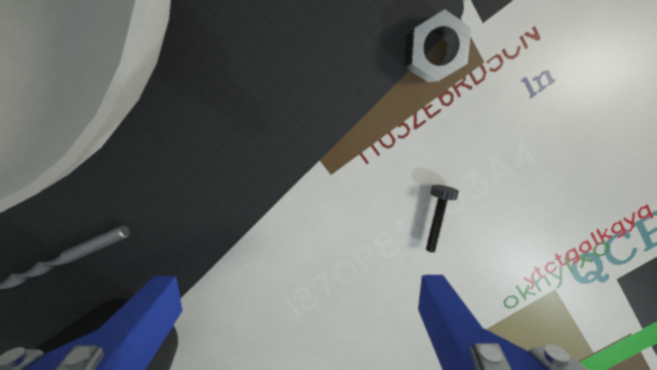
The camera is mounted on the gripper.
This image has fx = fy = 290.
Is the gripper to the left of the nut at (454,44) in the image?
Yep

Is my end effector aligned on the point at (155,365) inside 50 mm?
Nope

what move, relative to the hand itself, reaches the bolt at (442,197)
71 mm to the right, then 12 mm up, then 60 mm forward

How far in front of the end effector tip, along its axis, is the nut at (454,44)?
68 mm

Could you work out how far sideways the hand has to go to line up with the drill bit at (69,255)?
135 mm to the left

